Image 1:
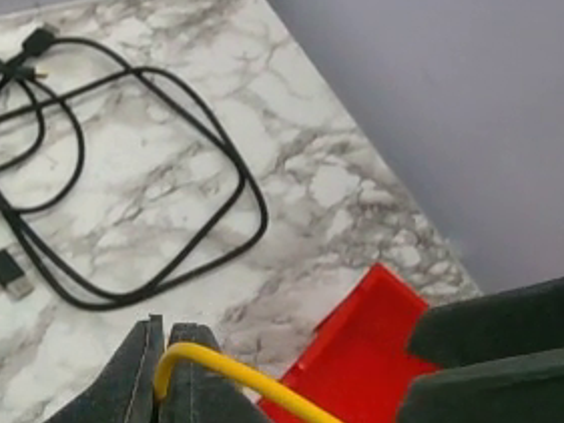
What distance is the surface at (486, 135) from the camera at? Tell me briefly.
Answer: Roughly 74.9 centimeters from the viewpoint.
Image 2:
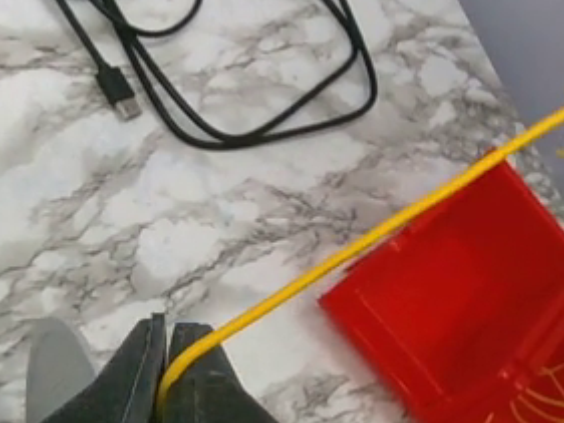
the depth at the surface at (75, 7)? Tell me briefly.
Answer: 59.5 centimeters or so.
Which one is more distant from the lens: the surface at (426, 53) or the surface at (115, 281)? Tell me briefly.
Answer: The surface at (426, 53) is the more distant one.
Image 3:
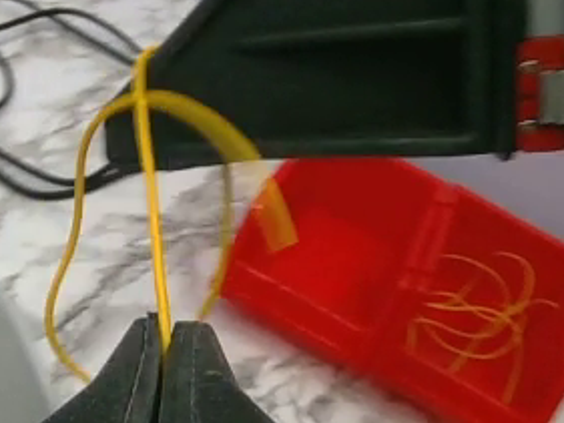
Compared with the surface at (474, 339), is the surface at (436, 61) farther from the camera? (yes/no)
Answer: No.
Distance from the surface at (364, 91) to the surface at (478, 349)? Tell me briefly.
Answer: I'd say 48.9 centimeters.
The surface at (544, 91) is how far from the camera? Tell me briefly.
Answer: 14.0 centimeters from the camera.
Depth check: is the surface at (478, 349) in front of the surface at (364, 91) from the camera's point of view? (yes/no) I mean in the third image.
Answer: No.
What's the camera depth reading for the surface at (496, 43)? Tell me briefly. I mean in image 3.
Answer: Close to 14.6 centimeters.
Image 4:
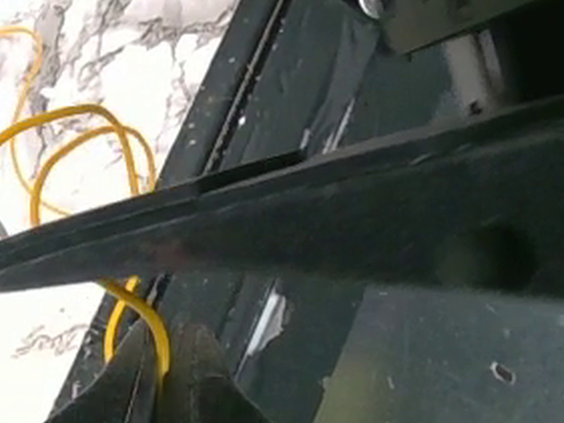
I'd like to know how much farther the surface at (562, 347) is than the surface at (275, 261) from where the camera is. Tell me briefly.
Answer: About 49.2 centimeters.
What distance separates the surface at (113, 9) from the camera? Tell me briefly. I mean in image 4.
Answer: Depth: 40.7 centimeters.
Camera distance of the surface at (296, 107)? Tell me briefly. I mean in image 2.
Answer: Around 64.7 centimeters.
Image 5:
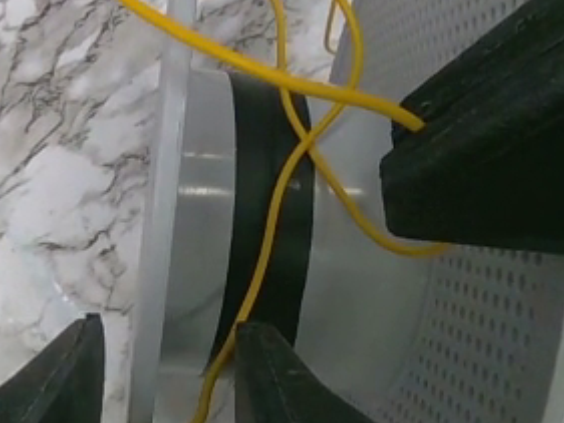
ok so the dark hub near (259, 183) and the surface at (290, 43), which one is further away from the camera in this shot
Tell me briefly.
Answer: I'd go with the surface at (290, 43).
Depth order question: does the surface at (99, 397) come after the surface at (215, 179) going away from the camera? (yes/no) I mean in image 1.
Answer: No.
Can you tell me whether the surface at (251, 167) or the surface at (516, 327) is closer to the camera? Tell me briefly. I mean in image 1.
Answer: The surface at (516, 327) is closer.
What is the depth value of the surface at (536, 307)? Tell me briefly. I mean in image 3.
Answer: About 61.7 centimeters from the camera.
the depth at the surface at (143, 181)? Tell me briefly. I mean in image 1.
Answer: Depth: 68.4 centimeters.
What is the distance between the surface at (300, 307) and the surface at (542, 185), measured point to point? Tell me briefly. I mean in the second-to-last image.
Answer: I'd say 39.8 centimeters.
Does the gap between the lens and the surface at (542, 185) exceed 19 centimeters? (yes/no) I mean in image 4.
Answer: No.
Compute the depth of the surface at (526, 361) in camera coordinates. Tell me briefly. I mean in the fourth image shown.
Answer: About 56.9 centimeters from the camera.
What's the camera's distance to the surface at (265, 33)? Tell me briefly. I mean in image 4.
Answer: Approximately 45.4 centimeters.
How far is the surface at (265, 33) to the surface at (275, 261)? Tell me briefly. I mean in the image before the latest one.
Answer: Close to 37.6 centimeters.
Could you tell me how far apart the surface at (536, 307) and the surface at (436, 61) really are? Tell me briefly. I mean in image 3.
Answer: Looks like 49.7 centimeters.
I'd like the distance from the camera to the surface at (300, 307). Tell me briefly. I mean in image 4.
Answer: Roughly 47.1 centimeters.
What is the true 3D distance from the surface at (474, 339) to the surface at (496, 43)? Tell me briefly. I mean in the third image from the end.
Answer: 50.1 centimeters
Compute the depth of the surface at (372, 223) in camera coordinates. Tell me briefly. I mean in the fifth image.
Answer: 17.5 centimeters or so.
